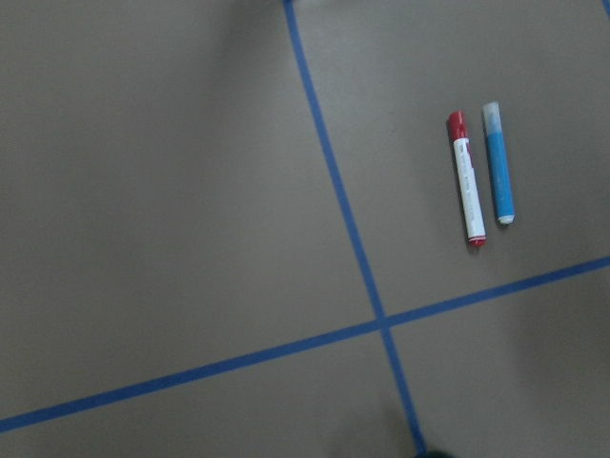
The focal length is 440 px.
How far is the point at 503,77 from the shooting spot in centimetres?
50.0

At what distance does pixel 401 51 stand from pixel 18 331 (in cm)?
46.3

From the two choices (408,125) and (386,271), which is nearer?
(386,271)

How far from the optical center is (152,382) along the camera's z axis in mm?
379

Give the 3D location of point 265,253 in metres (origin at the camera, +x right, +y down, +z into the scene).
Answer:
(-0.037, 0.021, 0.417)

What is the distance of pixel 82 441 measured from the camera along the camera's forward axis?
362 mm

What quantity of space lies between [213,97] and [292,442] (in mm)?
332

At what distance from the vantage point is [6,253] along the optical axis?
383 mm

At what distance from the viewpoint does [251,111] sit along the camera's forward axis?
445mm

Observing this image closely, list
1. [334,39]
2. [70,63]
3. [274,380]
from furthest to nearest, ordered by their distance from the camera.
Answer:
1. [334,39]
2. [70,63]
3. [274,380]

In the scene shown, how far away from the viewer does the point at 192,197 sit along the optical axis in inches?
16.44

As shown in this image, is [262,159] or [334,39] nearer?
[262,159]

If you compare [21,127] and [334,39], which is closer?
[21,127]

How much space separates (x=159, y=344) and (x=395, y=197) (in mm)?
263

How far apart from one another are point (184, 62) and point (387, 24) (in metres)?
0.226

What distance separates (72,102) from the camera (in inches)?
16.52

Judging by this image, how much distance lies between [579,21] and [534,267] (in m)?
0.318

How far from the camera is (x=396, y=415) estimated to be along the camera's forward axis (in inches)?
15.90

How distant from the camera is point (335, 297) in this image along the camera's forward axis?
1.372 feet

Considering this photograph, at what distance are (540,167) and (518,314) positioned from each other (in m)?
0.164

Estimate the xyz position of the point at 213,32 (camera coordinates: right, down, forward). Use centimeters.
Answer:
(-9.5, -20.4, 45.7)

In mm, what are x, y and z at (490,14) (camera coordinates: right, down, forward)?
(217, -253, 516)

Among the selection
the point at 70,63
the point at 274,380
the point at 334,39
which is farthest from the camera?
the point at 334,39
